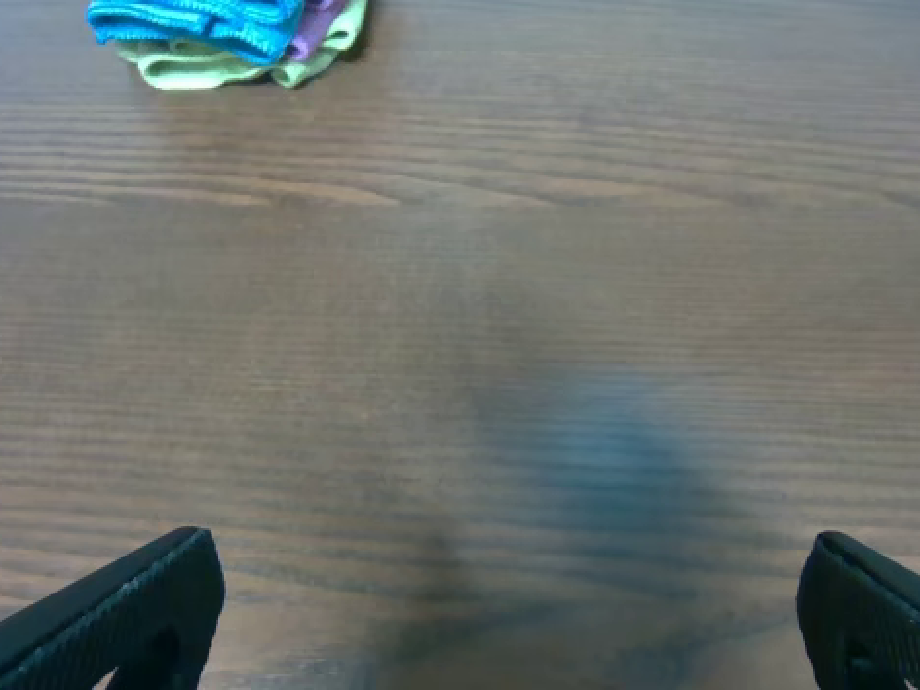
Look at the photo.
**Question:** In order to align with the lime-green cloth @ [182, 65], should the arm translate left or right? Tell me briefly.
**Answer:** Left, that's it.

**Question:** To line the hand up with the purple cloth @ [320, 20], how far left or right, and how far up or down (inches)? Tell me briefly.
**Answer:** 4.1 inches to the left and 3.1 inches up.

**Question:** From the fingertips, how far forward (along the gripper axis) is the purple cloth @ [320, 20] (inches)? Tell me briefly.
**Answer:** 12.9 inches forward.

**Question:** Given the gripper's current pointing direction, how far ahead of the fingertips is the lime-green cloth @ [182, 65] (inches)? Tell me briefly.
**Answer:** 12.0 inches from the fingertips.

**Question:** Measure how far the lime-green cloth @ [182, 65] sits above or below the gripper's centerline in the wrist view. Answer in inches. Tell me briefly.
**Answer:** I'd say 2.2 inches up.

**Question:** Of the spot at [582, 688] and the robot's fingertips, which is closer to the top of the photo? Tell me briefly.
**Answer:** The robot's fingertips are nearer the top of the photo than the spot at [582, 688].

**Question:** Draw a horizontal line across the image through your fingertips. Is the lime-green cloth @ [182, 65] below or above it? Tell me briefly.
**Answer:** In the image, the lime-green cloth @ [182, 65] is above the fingertips.

